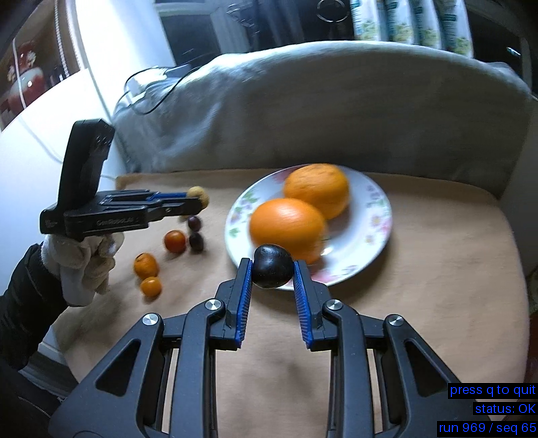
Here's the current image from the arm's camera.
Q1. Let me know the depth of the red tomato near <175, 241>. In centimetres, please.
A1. It's roughly 25.0 centimetres from the lens.

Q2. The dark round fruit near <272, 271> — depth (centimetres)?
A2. About 11.6 centimetres from the camera.

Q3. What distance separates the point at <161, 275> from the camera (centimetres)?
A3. Approximately 24.1 centimetres.

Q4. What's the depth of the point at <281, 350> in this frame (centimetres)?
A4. Somewhere near 14.7 centimetres.

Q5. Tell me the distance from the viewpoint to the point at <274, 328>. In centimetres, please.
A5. Depth: 16.4 centimetres.

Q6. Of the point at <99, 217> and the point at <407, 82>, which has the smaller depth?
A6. The point at <99, 217> is nearer.

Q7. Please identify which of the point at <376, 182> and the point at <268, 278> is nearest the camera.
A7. The point at <268, 278> is closer to the camera.

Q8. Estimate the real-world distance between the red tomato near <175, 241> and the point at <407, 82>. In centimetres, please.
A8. roughly 34.0 centimetres

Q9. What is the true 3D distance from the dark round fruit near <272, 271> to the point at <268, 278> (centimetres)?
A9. Looks like 0.5 centimetres.

